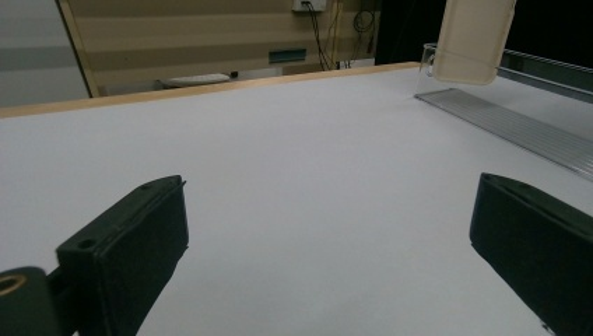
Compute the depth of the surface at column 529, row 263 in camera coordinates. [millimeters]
about 72 millimeters
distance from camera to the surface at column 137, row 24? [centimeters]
about 119.9 centimeters
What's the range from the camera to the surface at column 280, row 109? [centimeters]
about 38.3 centimeters
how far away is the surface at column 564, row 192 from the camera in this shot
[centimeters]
about 26.2 centimeters
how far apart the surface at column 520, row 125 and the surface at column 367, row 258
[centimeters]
about 31.7 centimeters
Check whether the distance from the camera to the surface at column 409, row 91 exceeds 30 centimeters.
yes
